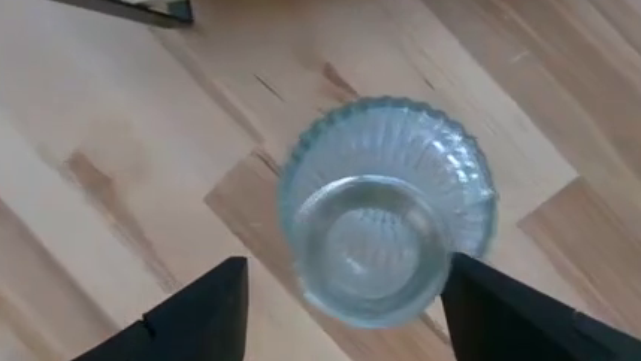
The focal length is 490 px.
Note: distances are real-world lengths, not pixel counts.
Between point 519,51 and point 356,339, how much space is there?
0.147 metres

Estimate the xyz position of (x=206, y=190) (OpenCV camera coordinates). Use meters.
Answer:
(-0.055, 0.005, 0.232)

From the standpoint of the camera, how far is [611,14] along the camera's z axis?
0.626 feet

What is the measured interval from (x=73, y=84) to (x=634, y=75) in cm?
24.6

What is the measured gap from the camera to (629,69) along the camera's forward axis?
0.193 metres

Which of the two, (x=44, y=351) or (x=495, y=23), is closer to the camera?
(x=495, y=23)

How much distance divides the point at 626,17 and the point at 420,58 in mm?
77

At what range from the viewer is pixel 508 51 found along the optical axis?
0.653ft

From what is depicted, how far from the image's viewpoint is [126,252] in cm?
24.6

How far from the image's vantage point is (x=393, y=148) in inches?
4.67

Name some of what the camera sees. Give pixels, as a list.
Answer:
- clear ribbed vase (386,208)

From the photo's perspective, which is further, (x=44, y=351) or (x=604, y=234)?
(x=44, y=351)

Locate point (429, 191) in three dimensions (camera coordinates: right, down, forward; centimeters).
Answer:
(2.5, 0.3, 11.5)

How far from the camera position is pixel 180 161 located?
9.14 inches

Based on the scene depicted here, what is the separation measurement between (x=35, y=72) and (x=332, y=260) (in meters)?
0.206

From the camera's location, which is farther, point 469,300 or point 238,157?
point 238,157

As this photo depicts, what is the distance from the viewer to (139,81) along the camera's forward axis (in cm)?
22.8

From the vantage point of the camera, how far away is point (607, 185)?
0.662 ft
